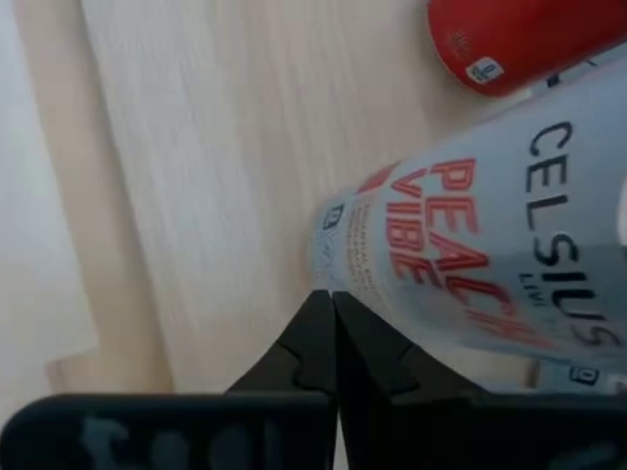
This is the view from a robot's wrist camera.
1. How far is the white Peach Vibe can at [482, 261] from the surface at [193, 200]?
10 centimetres
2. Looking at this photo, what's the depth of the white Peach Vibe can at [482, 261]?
8 centimetres
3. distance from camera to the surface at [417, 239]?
10 centimetres
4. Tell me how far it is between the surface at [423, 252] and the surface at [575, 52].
12 centimetres
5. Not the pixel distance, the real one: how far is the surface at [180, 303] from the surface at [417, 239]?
8 centimetres
